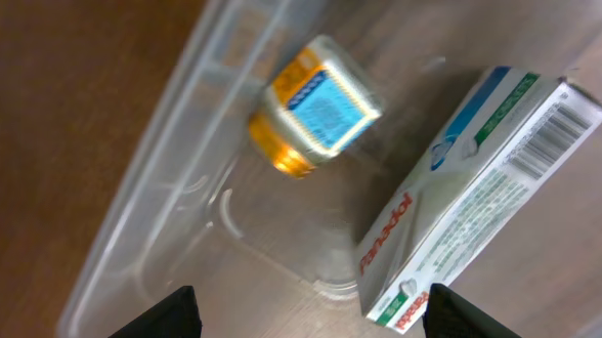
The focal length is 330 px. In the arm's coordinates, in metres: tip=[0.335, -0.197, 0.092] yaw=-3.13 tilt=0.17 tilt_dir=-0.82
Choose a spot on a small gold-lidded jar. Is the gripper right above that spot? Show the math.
Small gold-lidded jar: at (319, 107)
Going straight down, the gripper lands at: (333, 188)
Offset right in the picture ~ -0.003 m
Offset up in the picture ~ 0.049 m
Picture right, in the arm's axes = (cos(yaw), sin(yaw)) = (cos(-3.13), sin(-3.13)) = (-1.000, -0.012)
Picture up, in the arm's axes = (-sin(yaw), cos(yaw)) = (0.012, -1.000)
Move = offset right * picture right + offset up * picture up = -0.003 * (-1.000, -0.012) + 0.049 * (0.012, -1.000) = (0.004, -0.049) m
Target = tip + move = (0.335, -0.197) + (0.004, -0.049) = (0.339, -0.246) m
Distance to move = sqrt(0.004**2 + (-0.049)**2) = 0.049 m
Lined up (within 0.02 m)? 0.049 >= 0.02, so no
